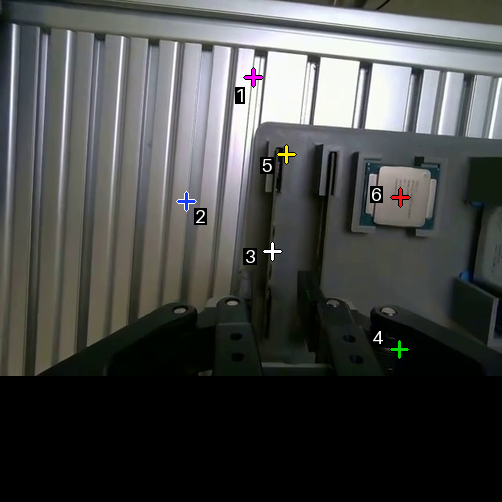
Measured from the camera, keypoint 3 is 9.1 in away.
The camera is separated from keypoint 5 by 8.0 in.
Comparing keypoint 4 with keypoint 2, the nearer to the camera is keypoint 4.
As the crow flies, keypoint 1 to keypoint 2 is 4.2 in.
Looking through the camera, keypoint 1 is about 9.2 in away.
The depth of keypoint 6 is 8.5 in.
